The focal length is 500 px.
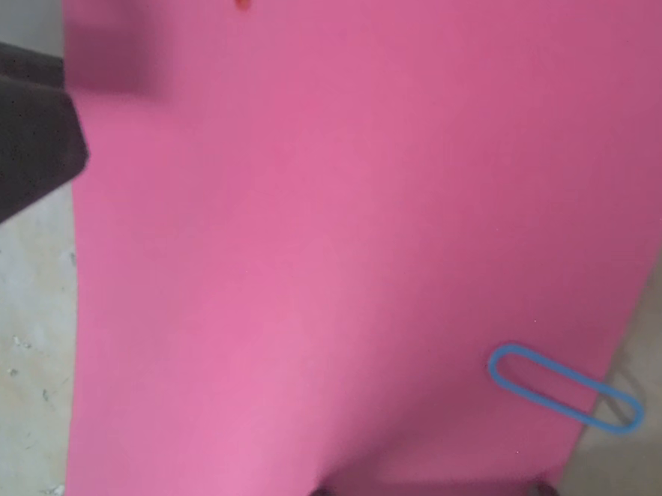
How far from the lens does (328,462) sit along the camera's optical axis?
11.1 cm

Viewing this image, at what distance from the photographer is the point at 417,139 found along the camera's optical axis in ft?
0.271

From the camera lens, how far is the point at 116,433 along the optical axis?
0.519ft

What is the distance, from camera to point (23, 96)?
0.305 feet

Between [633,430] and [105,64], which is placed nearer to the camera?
[633,430]

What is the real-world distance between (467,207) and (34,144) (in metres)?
0.074

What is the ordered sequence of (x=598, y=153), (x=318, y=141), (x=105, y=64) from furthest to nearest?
(x=105, y=64)
(x=318, y=141)
(x=598, y=153)

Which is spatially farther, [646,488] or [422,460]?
[422,460]

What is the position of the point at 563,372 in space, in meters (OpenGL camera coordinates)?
(0.038, -0.019, -0.078)

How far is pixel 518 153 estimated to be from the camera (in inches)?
2.94

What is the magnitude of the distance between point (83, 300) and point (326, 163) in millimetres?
90

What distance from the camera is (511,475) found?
0.090m

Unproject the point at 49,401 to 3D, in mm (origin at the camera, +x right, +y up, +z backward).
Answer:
(-89, -46, -193)

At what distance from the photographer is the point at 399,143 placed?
8.5 cm

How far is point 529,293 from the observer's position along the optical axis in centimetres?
8.0

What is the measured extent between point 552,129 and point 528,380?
40mm

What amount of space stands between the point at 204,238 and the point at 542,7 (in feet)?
0.258

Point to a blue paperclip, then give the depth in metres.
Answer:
(565,389), 0.081 metres
